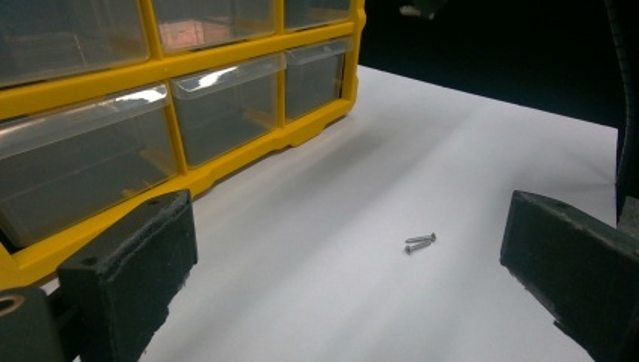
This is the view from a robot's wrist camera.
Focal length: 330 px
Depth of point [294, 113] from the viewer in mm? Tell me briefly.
368 mm from the camera.
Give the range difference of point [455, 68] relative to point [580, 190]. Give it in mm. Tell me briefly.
255 mm behind.
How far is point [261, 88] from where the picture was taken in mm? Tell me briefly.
313 mm, roughly.
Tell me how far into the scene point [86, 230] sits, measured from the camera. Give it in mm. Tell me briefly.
About 222 mm.
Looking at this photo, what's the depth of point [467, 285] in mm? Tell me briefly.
Roughly 231 mm.
